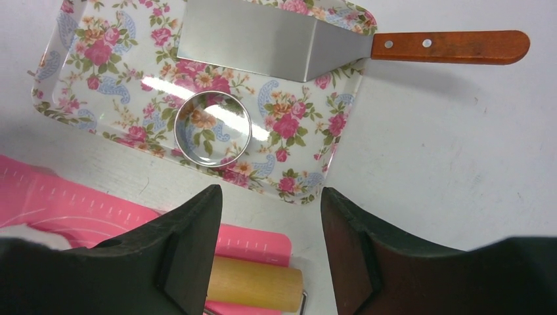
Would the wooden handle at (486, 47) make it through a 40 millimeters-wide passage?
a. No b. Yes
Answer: b
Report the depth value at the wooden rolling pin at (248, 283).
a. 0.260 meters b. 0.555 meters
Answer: a
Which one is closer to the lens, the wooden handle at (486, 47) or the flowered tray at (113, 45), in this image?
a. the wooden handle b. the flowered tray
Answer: a
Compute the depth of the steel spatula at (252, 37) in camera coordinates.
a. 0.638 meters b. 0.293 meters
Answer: b
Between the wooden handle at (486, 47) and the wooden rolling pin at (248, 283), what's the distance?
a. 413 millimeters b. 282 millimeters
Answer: b
